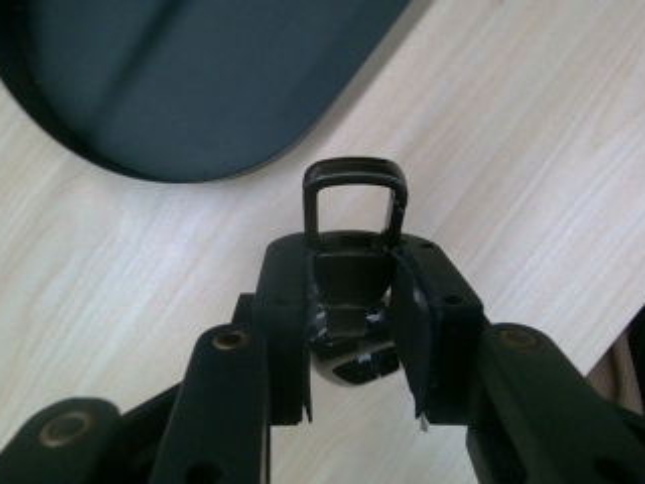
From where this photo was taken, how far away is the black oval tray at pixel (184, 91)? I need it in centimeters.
About 19.7 centimeters.
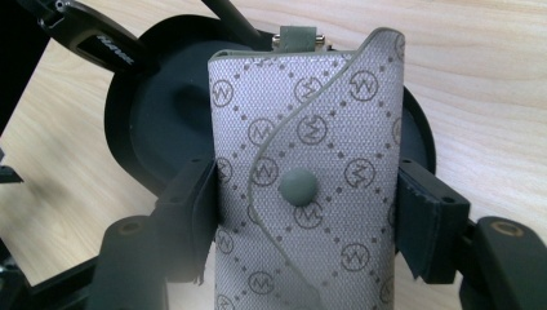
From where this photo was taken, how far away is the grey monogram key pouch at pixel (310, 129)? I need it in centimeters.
About 7.7 centimeters.
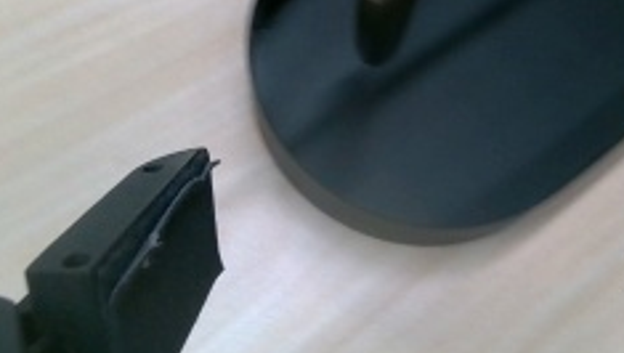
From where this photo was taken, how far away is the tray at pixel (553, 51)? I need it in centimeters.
About 26.4 centimeters.
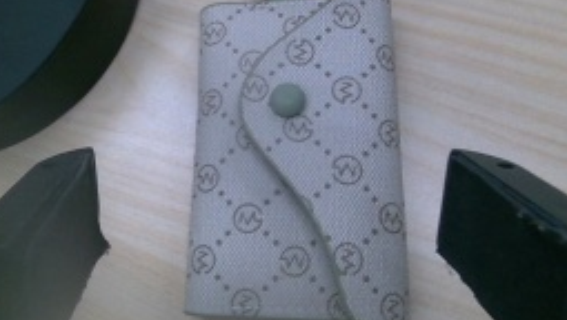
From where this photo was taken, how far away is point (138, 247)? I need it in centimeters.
About 16.3 centimeters.
